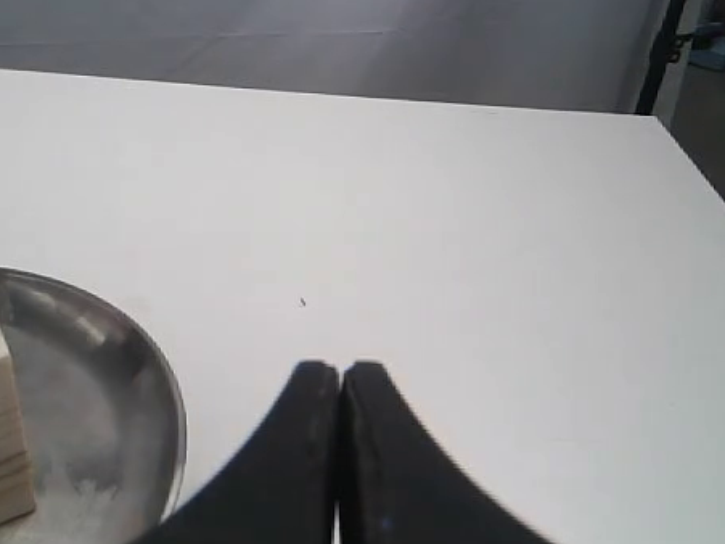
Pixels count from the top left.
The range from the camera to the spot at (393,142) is 60.2 centimeters.
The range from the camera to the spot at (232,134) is 58.7 centimeters.
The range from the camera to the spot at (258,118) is 61.4 centimeters.
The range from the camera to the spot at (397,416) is 9.9 centimeters.
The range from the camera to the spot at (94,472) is 32.5 centimeters.
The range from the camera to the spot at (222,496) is 7.8 centimeters.
